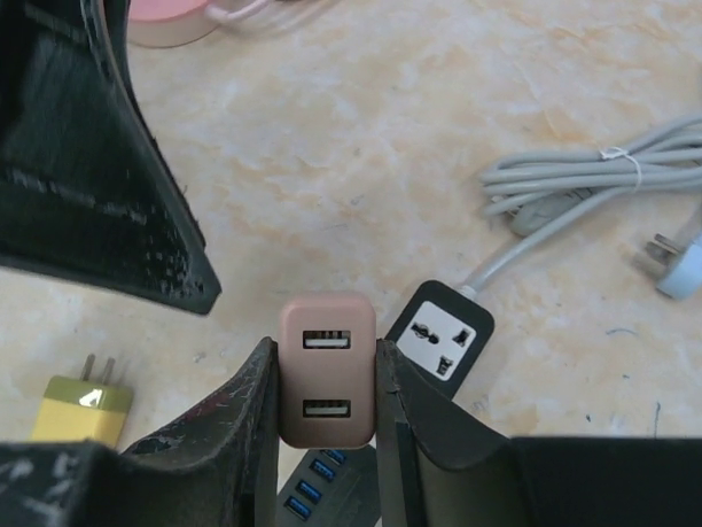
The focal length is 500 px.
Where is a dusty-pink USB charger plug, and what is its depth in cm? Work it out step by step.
Location: (326, 333)
Endpoints: (326, 293), (326, 447)
Size in pixels = 447 - 293 = 154 px
True size ≈ 3.9 cm
Distance = focal length × true size / size in pixels = 500 × 3.9 / 154 = 12.7 cm
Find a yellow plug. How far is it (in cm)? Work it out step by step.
Location: (83, 410)
Endpoints: (46, 391), (126, 416)
Size in pixels = √((126 - 46)² + (416 - 391)²) = 84 px
True size ≈ 4.5 cm
Distance = focal length × true size / size in pixels = 500 × 4.5 / 84 = 26.8 cm
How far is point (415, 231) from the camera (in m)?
0.330
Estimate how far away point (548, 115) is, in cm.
35.9
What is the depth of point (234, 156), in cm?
35.4
